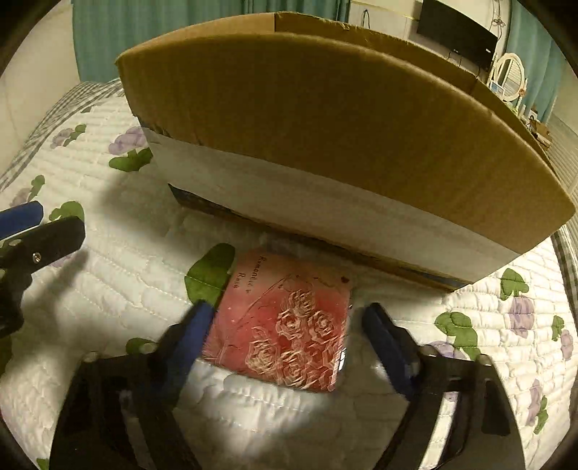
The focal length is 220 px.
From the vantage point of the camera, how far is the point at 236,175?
8.7cm

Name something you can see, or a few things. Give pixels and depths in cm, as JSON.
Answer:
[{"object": "tin", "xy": [285, 325], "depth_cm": 9.9}, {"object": "box", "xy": [325, 119], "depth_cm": 5.5}]

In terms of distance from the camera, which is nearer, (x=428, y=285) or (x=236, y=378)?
(x=236, y=378)

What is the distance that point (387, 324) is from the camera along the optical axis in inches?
3.50

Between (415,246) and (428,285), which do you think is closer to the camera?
(415,246)

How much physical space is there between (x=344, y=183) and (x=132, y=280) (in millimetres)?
121

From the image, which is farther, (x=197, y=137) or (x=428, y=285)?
(x=428, y=285)

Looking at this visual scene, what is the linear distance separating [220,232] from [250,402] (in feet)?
0.322

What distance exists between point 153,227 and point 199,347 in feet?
0.272

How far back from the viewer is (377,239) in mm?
94

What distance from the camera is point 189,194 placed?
0.117m

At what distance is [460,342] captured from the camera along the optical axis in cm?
9.5

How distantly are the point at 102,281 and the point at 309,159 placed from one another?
0.430 feet

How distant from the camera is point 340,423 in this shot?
74 mm

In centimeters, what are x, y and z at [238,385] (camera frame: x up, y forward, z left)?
(-6.4, 8.3, 2.2)

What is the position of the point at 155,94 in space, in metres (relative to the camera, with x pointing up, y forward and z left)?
(0.057, 0.060, 0.051)

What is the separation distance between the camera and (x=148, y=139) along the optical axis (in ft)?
0.282

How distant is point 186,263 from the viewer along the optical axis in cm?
12.0
